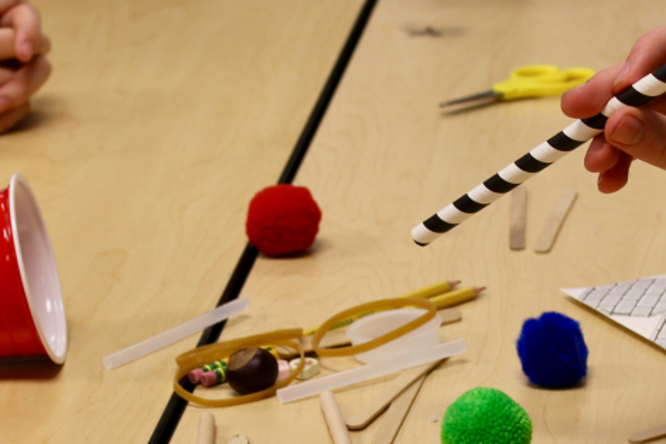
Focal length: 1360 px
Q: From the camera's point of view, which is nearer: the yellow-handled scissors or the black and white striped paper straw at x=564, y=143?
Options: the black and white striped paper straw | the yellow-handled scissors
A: the black and white striped paper straw
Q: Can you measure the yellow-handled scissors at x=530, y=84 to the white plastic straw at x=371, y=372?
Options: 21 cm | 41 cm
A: 41 cm
